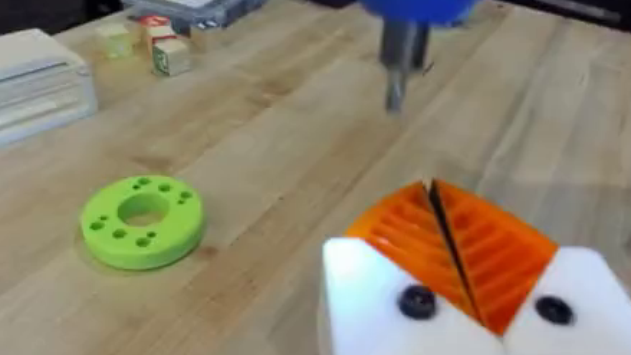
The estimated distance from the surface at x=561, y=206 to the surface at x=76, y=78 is 0.464m.
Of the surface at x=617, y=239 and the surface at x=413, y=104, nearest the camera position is the surface at x=617, y=239.
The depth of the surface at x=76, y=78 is 0.498m.
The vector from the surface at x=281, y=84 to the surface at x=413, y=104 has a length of 0.153m.
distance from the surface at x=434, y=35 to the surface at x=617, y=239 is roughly 0.421m
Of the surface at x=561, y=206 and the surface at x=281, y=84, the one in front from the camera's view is the surface at x=561, y=206.
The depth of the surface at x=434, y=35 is 0.763m.
